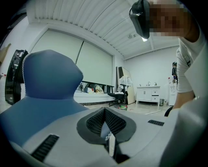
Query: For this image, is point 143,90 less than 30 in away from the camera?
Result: no
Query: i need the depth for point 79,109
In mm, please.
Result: 239 mm
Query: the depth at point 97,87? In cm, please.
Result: 206 cm
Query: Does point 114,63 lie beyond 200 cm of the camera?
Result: yes
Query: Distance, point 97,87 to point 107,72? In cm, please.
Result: 93 cm
